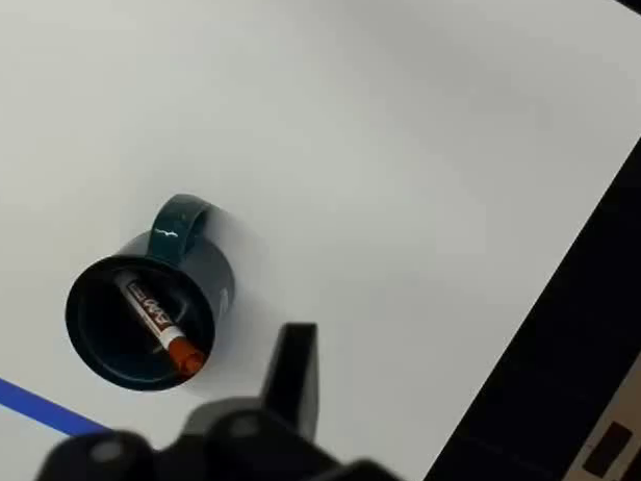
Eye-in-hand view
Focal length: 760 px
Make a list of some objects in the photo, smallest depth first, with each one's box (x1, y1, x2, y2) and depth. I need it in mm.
- dark green mug: [66, 195, 234, 390]; 521 mm
- orange and white marker: [114, 271, 206, 377]; 523 mm

